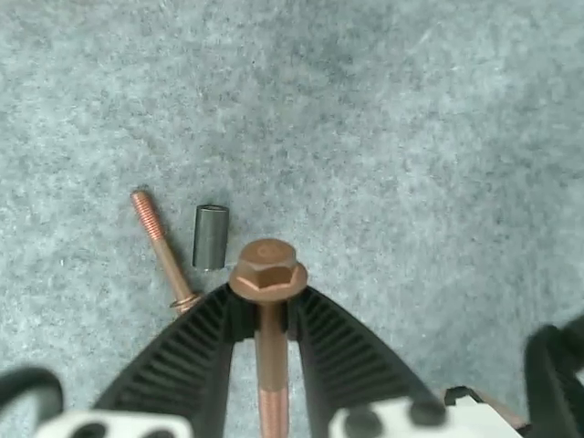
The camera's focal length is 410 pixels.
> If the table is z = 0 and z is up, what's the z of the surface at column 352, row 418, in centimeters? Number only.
17.3
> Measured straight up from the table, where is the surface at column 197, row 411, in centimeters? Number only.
16.5
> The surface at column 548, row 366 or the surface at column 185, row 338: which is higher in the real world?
surface at column 185, row 338
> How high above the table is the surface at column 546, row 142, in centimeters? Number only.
0.0
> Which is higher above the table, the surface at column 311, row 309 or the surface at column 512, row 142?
surface at column 311, row 309
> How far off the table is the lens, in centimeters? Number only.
23.6
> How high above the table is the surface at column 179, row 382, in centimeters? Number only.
15.6
